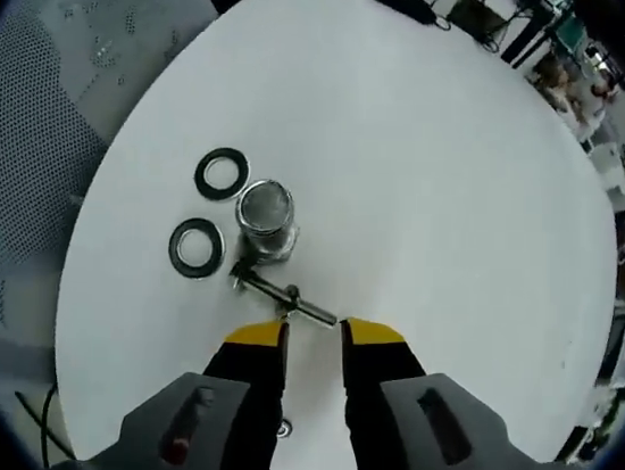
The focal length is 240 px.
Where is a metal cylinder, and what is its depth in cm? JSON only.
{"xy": [266, 207], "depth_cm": 7.4}
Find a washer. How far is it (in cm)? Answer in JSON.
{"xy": [213, 194], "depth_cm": 14.1}
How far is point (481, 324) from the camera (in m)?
0.140
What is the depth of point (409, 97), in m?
0.182
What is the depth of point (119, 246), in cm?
12.8
